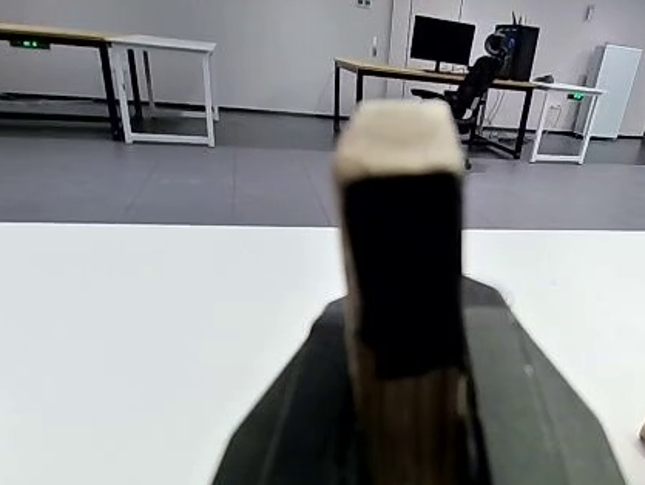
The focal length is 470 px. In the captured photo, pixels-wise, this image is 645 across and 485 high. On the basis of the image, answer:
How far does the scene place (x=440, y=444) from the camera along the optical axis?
0.207ft

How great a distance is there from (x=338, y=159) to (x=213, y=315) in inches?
9.16

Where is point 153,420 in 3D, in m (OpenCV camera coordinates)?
(-0.071, 0.076, 0.203)

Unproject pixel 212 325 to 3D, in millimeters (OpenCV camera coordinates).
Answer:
(-61, 46, 266)

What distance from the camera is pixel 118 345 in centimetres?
24.8

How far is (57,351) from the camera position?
242 millimetres

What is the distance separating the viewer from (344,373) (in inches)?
2.56

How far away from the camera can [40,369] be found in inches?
9.07

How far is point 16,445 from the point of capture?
0.628 ft

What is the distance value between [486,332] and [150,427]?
6.91 inches

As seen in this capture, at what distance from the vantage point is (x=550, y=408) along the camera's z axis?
5.6 centimetres

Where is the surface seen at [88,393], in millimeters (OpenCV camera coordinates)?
(-102, 67, 217)

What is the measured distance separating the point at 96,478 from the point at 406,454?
15.8 cm

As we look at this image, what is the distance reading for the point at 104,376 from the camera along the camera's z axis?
0.228m

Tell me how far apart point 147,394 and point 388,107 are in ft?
0.636

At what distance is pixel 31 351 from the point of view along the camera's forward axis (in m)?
0.242
